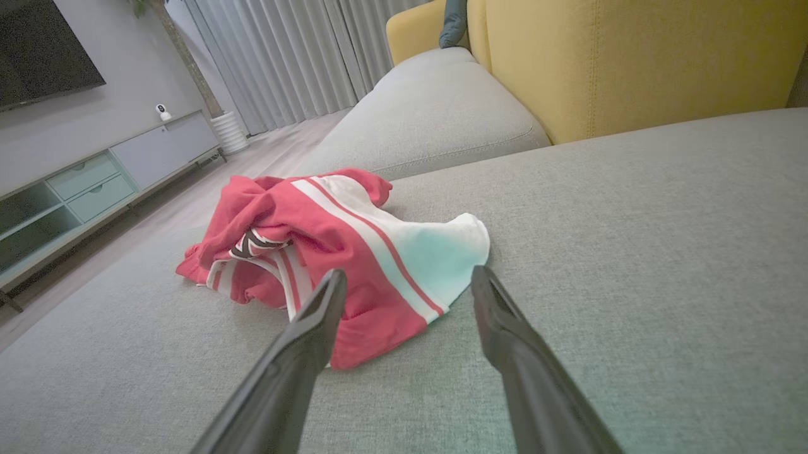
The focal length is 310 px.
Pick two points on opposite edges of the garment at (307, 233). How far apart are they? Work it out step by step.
True size ≈ 17.1 cm
Opposite edges: (226, 185), (442, 315)
Size in pixels = √((442 − 226)² + (315 − 185)²) = 252 px
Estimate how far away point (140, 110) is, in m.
2.488
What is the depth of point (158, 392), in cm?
21.2
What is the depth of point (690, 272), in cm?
17.0
